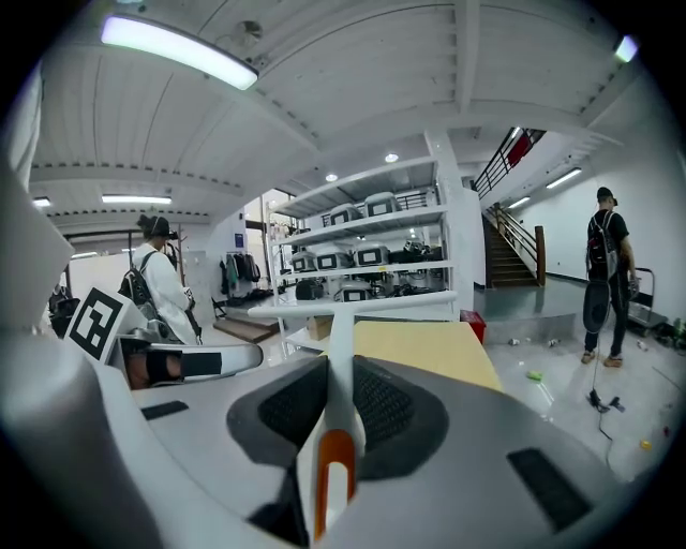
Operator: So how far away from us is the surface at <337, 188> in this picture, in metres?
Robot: 1.470 metres.
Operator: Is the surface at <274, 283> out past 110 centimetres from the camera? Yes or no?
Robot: Yes.
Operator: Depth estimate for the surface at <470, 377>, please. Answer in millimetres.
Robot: 326 millimetres.
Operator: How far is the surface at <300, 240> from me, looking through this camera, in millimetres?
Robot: 1782 millimetres.
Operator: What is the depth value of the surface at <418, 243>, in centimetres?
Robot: 139.5 centimetres.
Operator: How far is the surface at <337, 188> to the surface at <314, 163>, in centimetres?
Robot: 103.3 centimetres.
